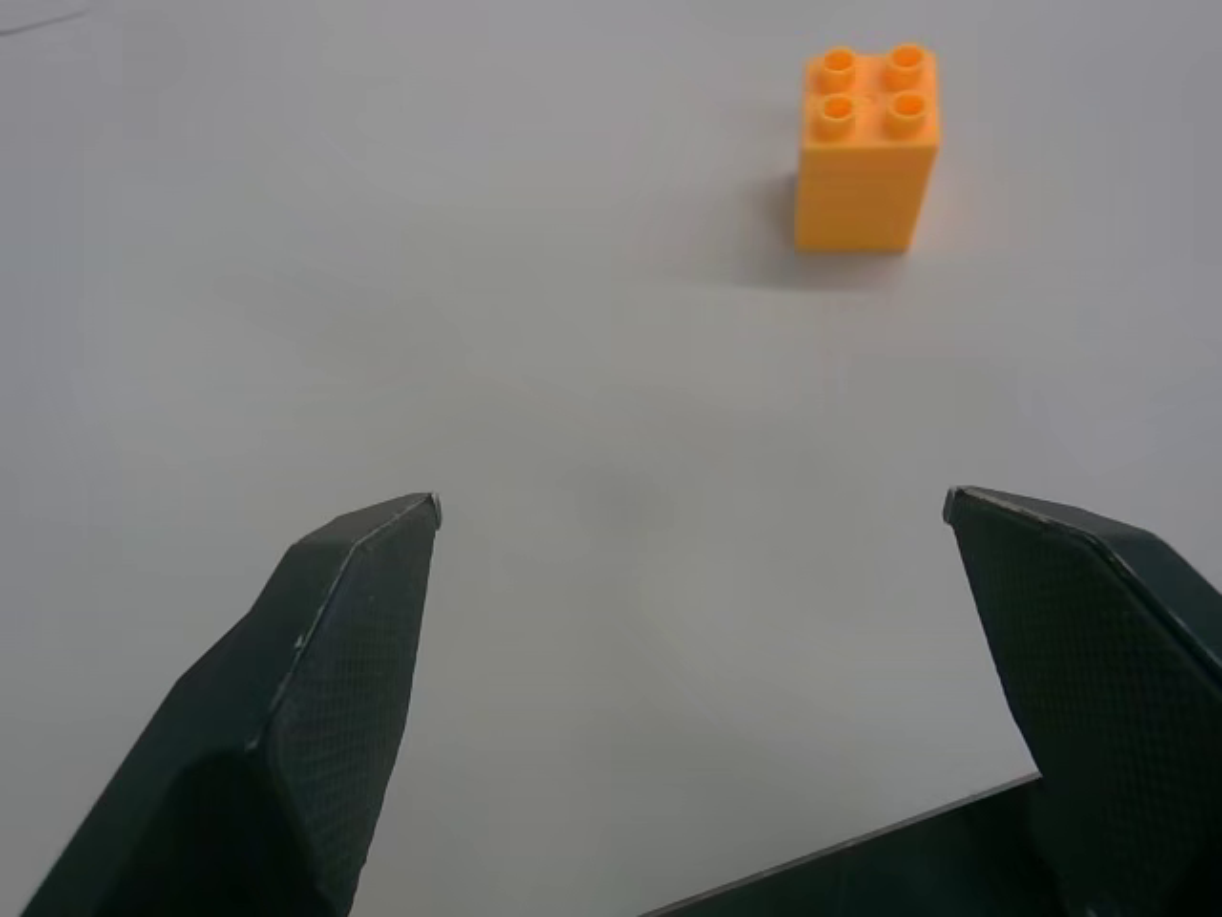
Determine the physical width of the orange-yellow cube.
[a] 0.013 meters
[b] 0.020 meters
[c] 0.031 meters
c
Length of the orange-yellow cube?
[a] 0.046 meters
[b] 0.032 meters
a
